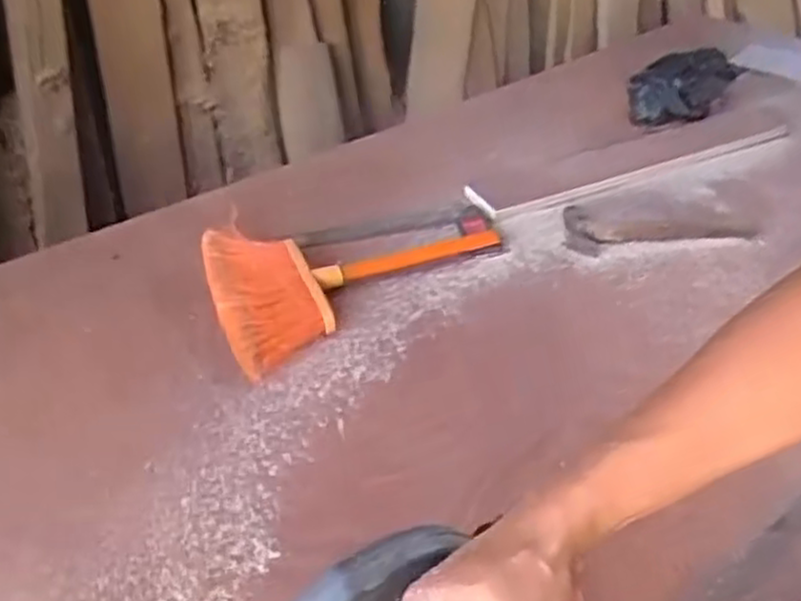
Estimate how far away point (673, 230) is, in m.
1.03
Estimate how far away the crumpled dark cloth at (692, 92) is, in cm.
125.0
